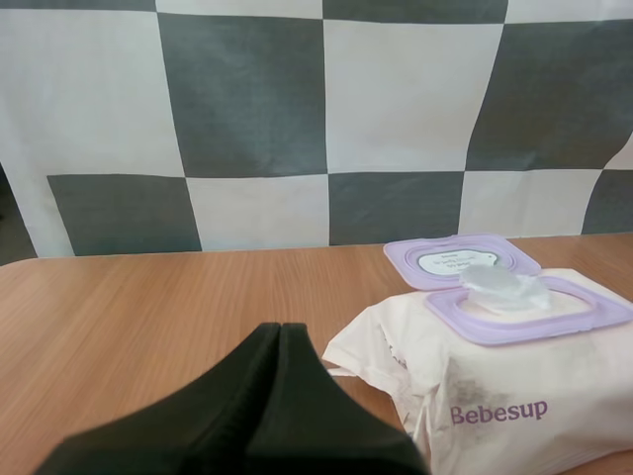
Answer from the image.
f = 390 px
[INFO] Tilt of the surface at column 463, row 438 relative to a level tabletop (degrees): 55
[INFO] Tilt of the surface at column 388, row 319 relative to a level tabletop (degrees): 40
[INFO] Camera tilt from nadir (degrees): 62
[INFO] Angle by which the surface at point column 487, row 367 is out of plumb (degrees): 69
